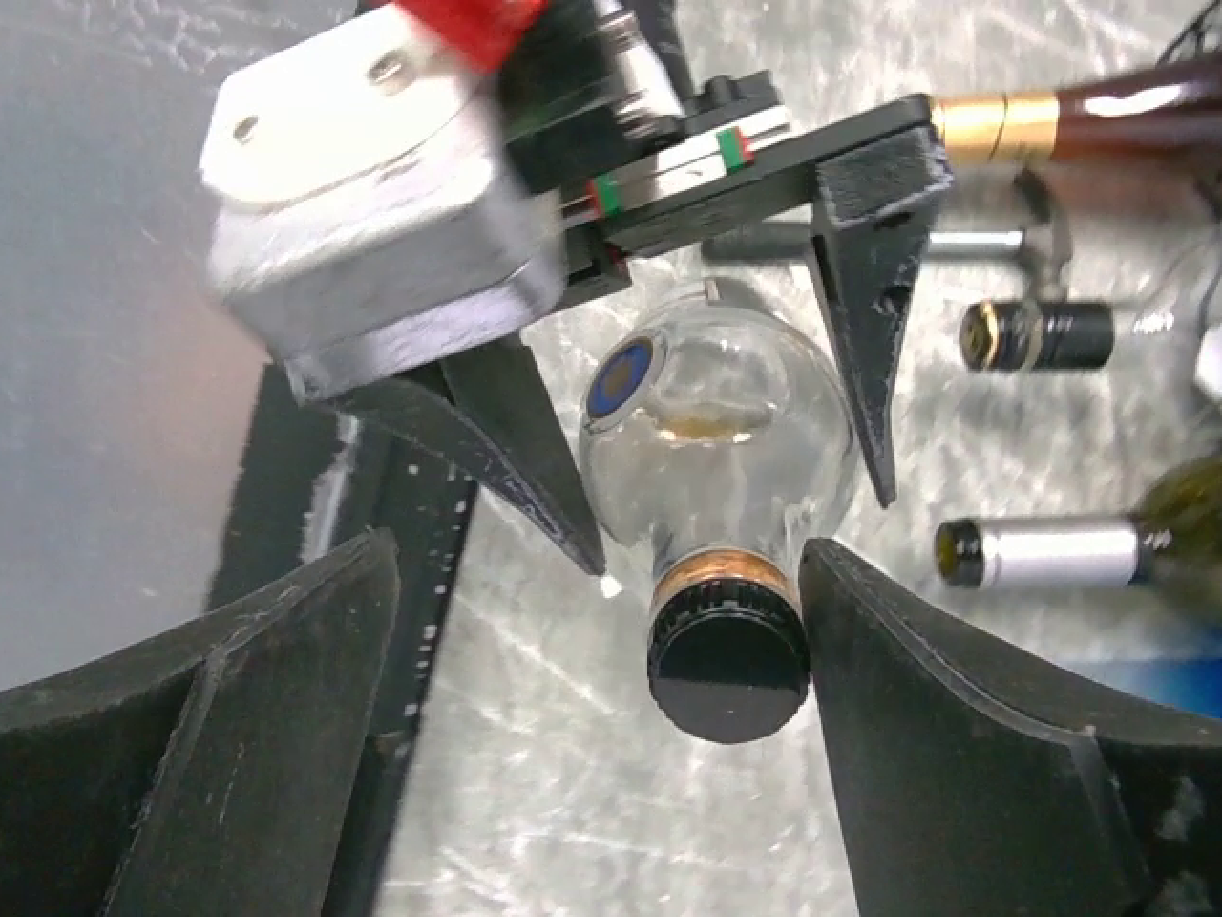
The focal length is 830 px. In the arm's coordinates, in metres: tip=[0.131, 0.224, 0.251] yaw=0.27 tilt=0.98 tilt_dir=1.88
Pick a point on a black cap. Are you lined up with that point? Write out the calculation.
Black cap: at (730, 658)
Spot straight below the gripper: (645, 548)
Error right in the image ≈ 0.025 m
Error up in the image ≈ -0.016 m
Image right, in the arm's axes = (cos(yaw), sin(yaw)) = (cos(0.27), sin(0.27)) = (0.964, 0.267)
Image up, in the arm's axes = (-sin(yaw), cos(yaw)) = (-0.267, 0.964)
Move = error right × image right + error up × image up = 0.025 × (0.964, 0.267) + (-0.016) × (-0.267, 0.964) = (0.028, -0.009) m
Goal = tip + move = (0.131, 0.224) + (0.028, -0.009) = (0.159, 0.215) m
Distance to move = √(0.028² + (-0.009)²) = 0.029 m
Lined up (within 0.02 m)? 0.029 ≥ 0.02, so no
